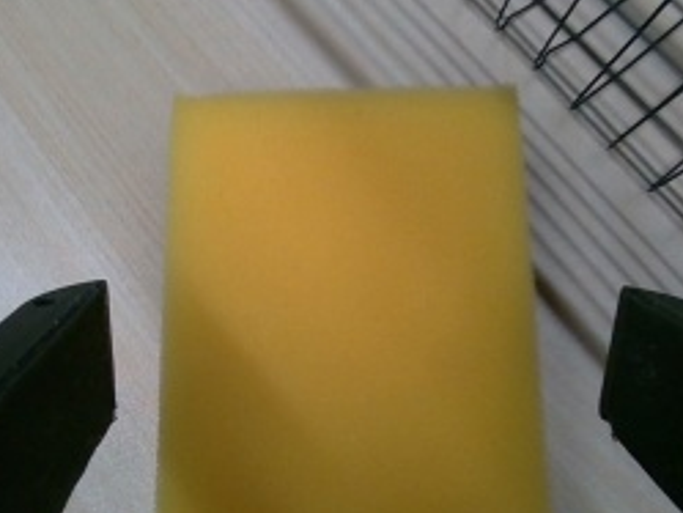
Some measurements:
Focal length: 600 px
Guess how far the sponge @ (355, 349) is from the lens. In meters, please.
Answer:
0.11 meters or so.
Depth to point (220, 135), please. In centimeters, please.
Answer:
It's roughly 12 centimeters from the lens.
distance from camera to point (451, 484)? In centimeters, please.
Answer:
It's 11 centimeters away.
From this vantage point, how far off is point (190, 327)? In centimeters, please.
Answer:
Looks like 11 centimeters.
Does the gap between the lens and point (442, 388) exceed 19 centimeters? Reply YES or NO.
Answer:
NO
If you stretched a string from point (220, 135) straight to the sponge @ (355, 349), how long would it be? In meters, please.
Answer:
0.05 meters
